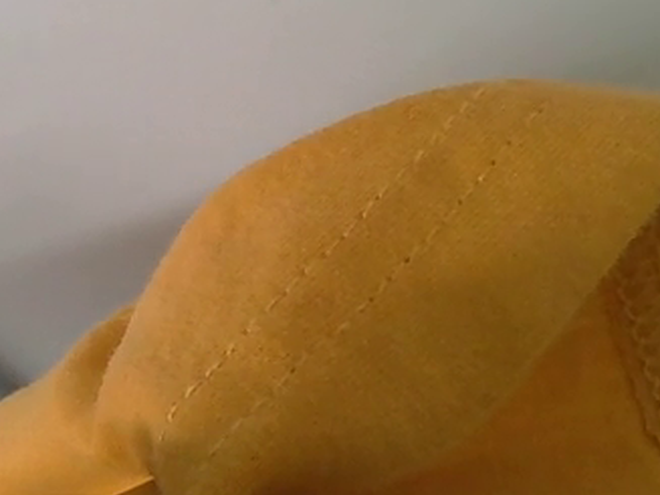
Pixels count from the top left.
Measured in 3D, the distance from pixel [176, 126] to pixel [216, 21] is 11 centimetres.
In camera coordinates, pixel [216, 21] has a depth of 55 centimetres.
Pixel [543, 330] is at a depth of 8 centimetres.
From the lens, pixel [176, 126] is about 63 centimetres away.
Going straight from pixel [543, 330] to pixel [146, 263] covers 73 centimetres.
